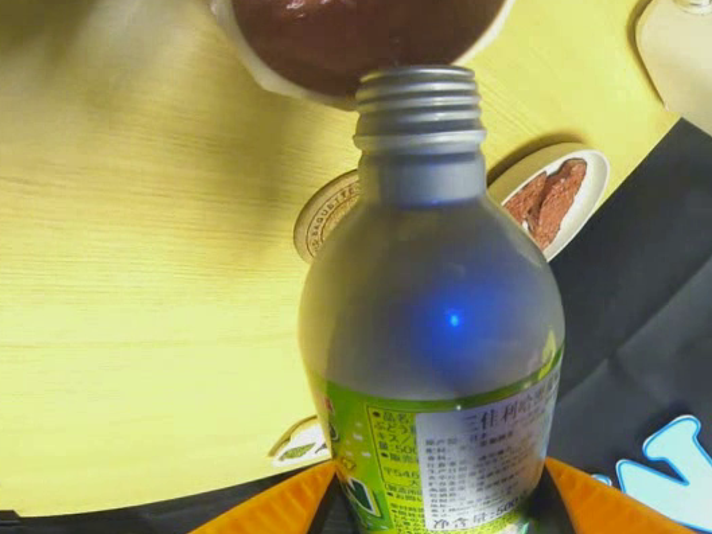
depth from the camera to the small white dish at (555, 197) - 42.0 centimeters
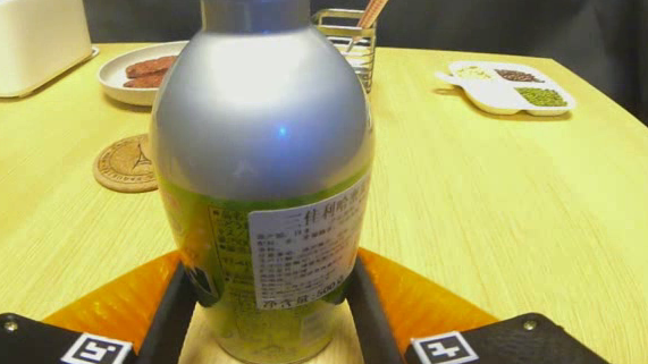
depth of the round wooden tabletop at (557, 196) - 24.3 centimeters
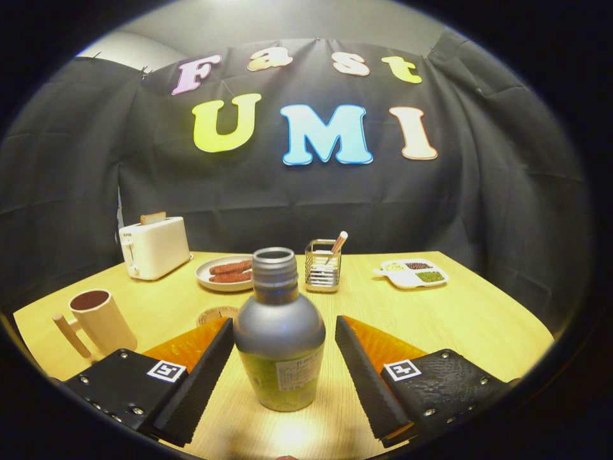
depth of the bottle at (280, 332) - 9.9 centimeters
